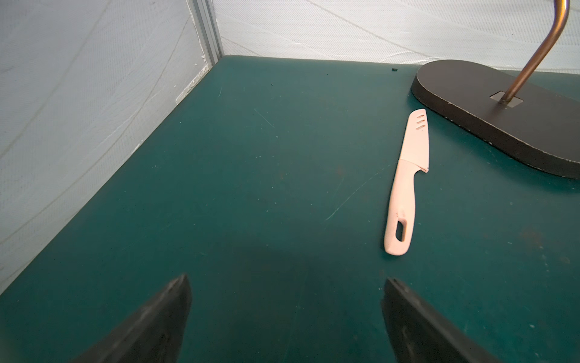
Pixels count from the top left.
**Question:** If I'm looking through this camera, how far away is the point at (320, 87)? (Unit: mm) Answer in JSON.
**Answer:** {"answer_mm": 323}

**Question:** What's the distance to the point at (511, 197) from the camera position? (Unit: mm) Answer in JSON.
**Answer:** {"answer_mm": 185}

**Question:** nearer the camera? the point at (314, 248) or the point at (358, 334)
Answer in JSON.
**Answer:** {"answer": "point at (358, 334)"}

**Question:** camera to the point at (101, 245) distance pls
(Unit: mm) Answer in JSON.
**Answer:** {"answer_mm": 181}

**Question:** Can you see whether the point at (435, 73) or the point at (222, 201) is farther from the camera? Answer in JSON.
**Answer:** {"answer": "point at (435, 73)"}

**Question:** Determine the distance from the point at (314, 248) to the point at (358, 334). (Unit: mm) Answer in JSON.
**Answer:** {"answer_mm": 59}

